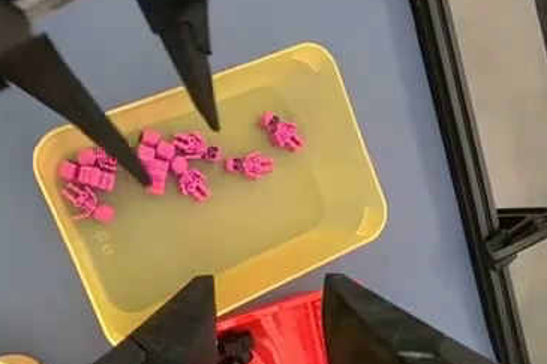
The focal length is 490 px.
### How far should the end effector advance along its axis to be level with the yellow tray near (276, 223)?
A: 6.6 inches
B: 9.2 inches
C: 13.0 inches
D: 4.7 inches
B

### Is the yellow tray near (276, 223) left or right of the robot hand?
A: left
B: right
B

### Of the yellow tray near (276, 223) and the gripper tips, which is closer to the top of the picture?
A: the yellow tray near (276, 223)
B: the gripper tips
A

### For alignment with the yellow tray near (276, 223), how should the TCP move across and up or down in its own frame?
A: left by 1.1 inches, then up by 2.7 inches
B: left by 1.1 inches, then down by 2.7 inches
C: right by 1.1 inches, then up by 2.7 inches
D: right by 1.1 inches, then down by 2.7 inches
D

